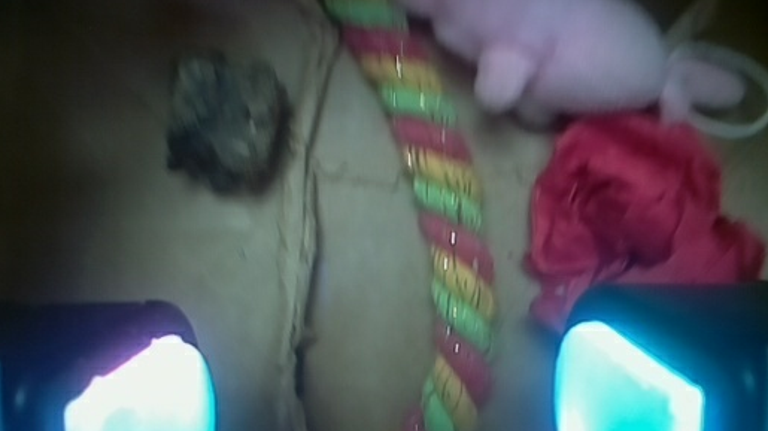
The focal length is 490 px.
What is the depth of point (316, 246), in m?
0.141
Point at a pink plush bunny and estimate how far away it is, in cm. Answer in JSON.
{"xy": [537, 18], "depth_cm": 12.6}
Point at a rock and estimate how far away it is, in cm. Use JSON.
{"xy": [227, 123], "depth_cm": 12.0}
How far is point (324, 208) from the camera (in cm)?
14.3
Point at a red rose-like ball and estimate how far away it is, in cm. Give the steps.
Pixel: (627, 205)
Endpoints: (529, 233), (720, 185)
Apparent size = sqrt((720 - 529)^2 + (233 - 185)^2) = 197 px
Real size: about 4.9 cm
Depth = focal length * real size / apparent size = 490 * 4.9 / 197 = 12.2 cm
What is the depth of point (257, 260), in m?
0.137
